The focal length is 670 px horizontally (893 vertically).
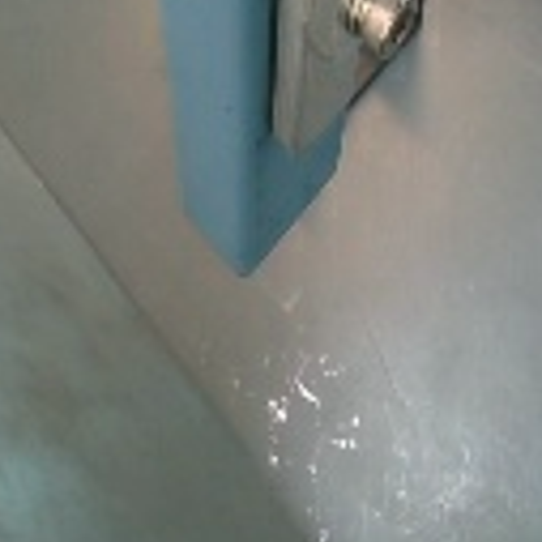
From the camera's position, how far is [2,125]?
405 millimetres

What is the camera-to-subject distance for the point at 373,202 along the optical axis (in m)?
0.37

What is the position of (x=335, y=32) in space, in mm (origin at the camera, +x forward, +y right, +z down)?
(114, 11, -31)

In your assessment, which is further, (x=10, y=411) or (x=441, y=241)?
(x=441, y=241)

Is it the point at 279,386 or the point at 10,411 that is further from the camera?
the point at 279,386

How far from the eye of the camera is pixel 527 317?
343 millimetres

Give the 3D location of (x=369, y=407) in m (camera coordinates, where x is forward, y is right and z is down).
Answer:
(0.329, 0.046, 0.048)

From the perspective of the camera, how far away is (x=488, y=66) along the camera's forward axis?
40.5 centimetres

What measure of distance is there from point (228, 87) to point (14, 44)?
360mm

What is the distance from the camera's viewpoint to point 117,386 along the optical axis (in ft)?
0.97

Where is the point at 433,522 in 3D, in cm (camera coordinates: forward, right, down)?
(30.9, 7.1, 8.3)

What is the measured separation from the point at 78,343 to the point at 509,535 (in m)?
0.20

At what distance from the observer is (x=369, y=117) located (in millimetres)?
394

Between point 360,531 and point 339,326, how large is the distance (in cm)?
7.5

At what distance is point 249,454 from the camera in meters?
0.32

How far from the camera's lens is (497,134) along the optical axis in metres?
0.39

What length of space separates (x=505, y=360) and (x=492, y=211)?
0.07 meters

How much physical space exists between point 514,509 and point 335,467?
7.9 centimetres

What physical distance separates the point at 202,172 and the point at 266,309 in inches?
7.94

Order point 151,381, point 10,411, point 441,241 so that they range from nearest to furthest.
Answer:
point 10,411, point 151,381, point 441,241

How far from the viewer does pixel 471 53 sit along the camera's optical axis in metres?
0.41

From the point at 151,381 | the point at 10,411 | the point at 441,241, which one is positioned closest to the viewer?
the point at 10,411

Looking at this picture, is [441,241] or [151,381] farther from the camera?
[441,241]
